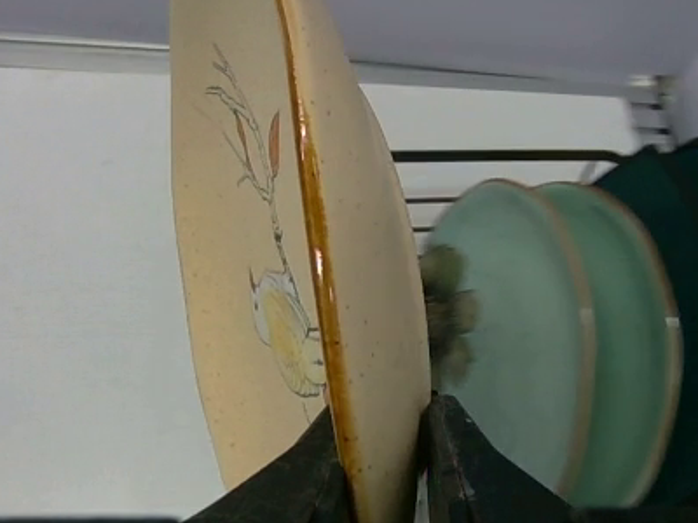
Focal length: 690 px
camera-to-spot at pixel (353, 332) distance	109mm
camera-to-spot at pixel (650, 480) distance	282mm
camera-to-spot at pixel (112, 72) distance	581mm
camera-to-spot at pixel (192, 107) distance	235mm
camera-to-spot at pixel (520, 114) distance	588mm
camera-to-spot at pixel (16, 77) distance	568mm
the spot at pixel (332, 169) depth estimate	113mm
